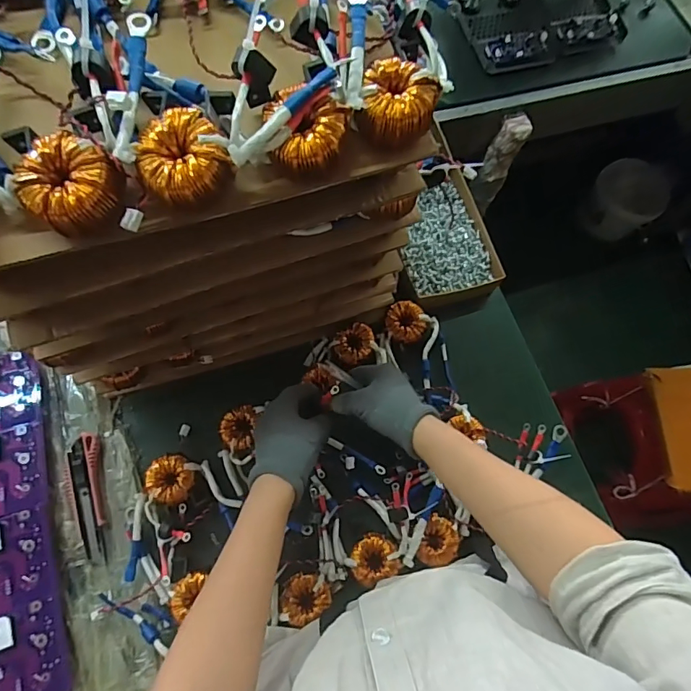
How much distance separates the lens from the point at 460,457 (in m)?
0.43

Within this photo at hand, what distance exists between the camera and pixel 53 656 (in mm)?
496

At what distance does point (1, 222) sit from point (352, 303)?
1.216ft

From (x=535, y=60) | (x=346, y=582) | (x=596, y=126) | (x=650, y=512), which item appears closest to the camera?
(x=346, y=582)

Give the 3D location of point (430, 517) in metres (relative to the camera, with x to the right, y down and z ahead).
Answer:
(0.102, 0.207, 0.553)

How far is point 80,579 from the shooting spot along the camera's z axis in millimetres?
539

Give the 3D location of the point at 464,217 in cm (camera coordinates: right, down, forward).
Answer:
(18.0, -19.5, 69.7)

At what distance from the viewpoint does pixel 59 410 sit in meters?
0.60

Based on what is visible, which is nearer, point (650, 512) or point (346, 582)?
point (346, 582)

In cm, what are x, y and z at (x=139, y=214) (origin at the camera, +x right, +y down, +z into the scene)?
(-14.0, -8.9, 31.1)

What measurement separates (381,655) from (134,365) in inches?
15.92

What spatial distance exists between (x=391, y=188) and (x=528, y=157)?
123.5 cm

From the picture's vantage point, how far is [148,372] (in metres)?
0.58

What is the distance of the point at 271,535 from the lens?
421mm

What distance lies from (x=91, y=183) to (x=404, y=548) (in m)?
0.49

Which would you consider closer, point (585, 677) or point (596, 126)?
point (585, 677)

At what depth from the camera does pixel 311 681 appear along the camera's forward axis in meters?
0.31

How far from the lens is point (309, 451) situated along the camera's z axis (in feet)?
1.56

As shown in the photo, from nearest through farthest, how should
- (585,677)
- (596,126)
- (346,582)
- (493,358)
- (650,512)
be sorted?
(585,677) → (346,582) → (493,358) → (650,512) → (596,126)

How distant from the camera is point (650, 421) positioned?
0.95 metres

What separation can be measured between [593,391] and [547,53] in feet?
2.66

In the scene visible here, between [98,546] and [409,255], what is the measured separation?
54.9cm

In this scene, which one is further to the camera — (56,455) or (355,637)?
(56,455)
